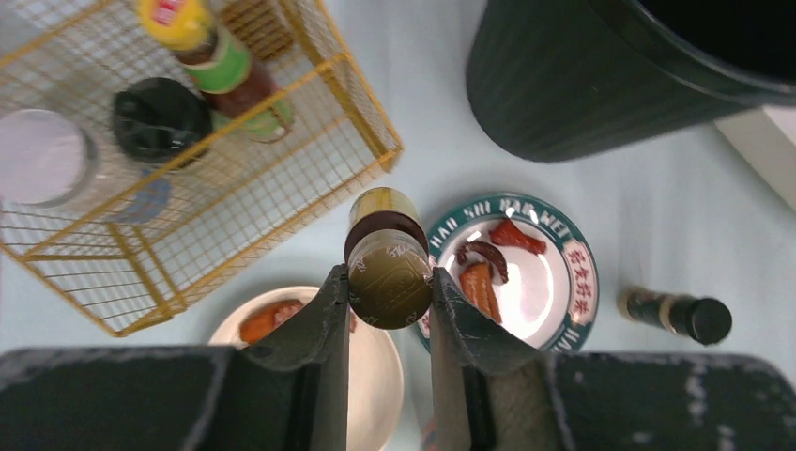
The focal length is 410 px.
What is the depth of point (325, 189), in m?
0.43
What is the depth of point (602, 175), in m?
0.45
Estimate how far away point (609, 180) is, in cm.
45.2
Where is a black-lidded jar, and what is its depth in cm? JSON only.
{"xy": [695, 317], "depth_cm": 34.1}
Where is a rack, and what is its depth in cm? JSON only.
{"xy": [130, 272], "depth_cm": 41.0}
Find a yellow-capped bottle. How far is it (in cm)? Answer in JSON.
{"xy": [233, 80], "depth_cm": 26.0}
